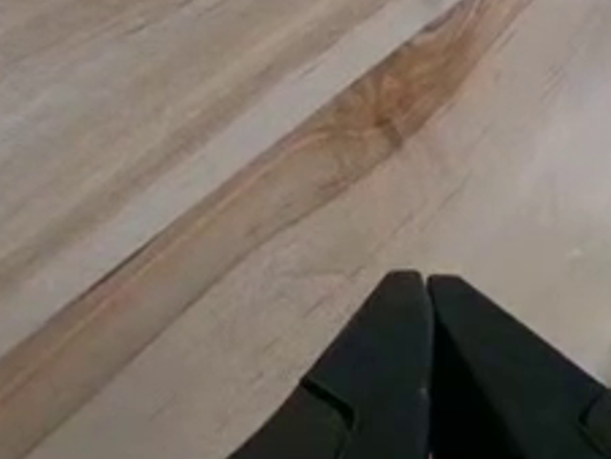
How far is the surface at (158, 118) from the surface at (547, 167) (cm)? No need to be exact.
10 centimeters
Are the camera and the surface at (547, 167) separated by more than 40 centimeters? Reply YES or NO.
NO
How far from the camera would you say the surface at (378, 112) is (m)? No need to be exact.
0.16 meters
